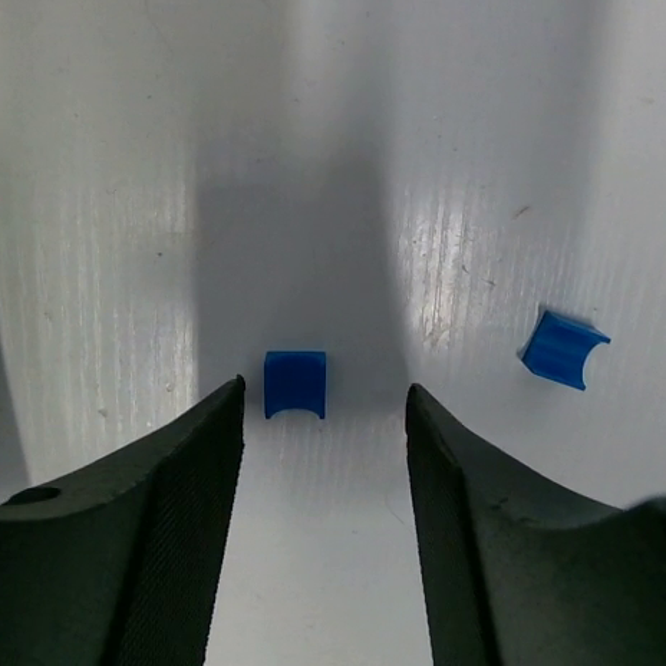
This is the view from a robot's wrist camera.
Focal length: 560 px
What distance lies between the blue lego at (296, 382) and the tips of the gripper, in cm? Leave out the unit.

0.8

